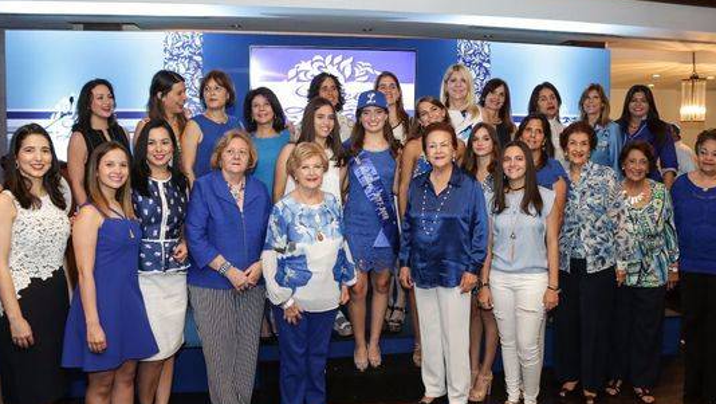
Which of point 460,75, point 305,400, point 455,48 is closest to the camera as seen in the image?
point 305,400

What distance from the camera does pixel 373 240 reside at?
3.49 meters

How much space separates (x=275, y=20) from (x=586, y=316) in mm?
4527

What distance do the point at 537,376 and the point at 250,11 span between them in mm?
3846

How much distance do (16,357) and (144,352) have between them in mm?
518

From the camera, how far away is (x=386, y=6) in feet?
18.1

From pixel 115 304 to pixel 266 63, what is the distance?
14.7 ft

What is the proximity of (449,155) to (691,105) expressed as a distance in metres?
8.14

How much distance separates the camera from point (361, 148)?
359cm

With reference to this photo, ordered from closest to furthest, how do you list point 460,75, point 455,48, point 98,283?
point 98,283 < point 460,75 < point 455,48

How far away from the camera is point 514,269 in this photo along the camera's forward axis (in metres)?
3.38

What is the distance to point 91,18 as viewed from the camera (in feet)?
21.7

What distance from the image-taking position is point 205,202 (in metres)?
3.05

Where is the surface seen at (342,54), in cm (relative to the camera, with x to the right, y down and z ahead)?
(-18, -166, 690)

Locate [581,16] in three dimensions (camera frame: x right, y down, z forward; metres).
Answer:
(2.17, -1.80, 6.02)

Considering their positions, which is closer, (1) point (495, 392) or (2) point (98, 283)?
(2) point (98, 283)

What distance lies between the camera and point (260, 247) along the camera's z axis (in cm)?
321

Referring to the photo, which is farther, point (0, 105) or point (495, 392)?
point (0, 105)

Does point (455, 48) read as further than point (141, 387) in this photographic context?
Yes

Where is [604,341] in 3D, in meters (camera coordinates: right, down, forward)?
(1.52, 0.86, 3.84)

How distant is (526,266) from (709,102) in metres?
14.5

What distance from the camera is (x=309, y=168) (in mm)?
3070

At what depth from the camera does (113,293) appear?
2684 millimetres
